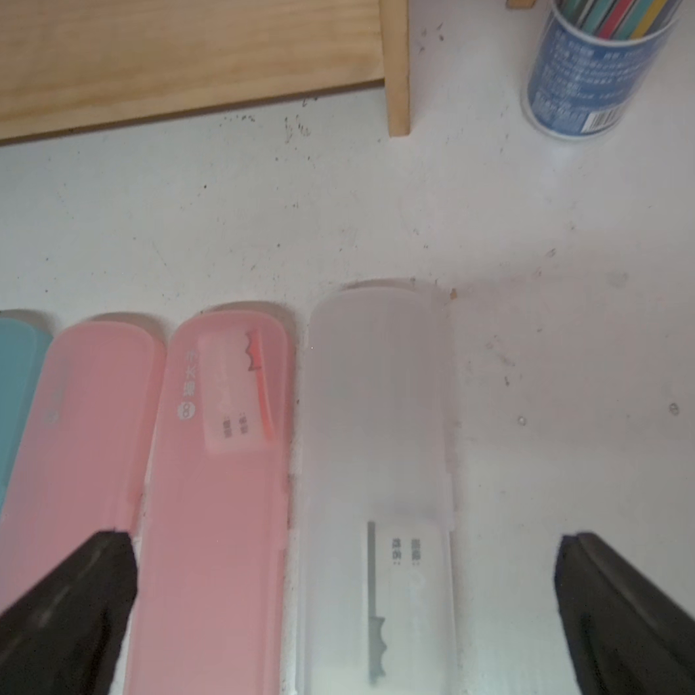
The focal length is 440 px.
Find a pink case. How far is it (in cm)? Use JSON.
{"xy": [205, 643], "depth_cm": 22.7}
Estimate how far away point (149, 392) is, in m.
0.273
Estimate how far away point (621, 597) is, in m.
0.076
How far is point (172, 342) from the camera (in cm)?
27.6
